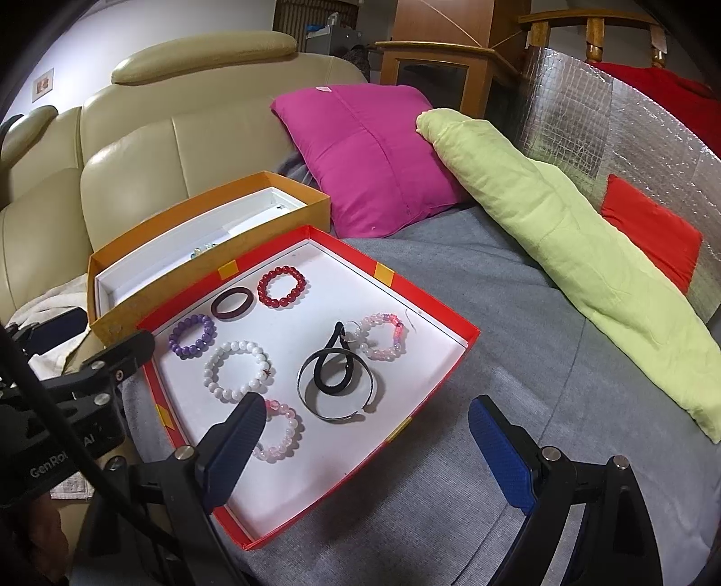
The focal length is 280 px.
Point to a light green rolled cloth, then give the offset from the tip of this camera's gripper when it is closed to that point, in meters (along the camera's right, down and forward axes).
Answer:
(563, 253), offset (0.286, -0.129, 0.188)

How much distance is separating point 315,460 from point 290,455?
0.020 m

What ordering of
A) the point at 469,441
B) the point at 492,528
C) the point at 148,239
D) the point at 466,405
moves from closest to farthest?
1. the point at 492,528
2. the point at 469,441
3. the point at 466,405
4. the point at 148,239

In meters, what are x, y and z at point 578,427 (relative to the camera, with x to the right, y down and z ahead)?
(0.223, 0.115, 0.208)

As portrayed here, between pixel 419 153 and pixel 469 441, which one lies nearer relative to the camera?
pixel 469 441

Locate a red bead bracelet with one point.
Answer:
(282,286)

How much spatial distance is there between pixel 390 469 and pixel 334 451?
44 mm

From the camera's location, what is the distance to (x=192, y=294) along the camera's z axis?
27.7 cm

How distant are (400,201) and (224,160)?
0.344 metres

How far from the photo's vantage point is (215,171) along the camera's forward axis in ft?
1.350

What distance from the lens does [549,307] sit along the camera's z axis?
33.2 cm

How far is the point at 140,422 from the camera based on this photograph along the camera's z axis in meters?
0.205

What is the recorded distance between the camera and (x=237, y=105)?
0.411 meters

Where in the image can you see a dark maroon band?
[233, 302]

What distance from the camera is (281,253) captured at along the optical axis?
347 millimetres

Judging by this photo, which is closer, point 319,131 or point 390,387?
point 390,387

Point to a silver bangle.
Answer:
(336, 388)

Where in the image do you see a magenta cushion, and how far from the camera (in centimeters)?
[370,158], 38.2 centimeters

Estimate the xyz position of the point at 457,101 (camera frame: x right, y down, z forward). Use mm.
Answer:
(285, -669, 628)

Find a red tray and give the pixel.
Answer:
[455, 356]

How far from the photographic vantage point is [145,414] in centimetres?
20.8

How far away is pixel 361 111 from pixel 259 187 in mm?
233

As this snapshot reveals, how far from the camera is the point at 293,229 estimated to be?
0.344m
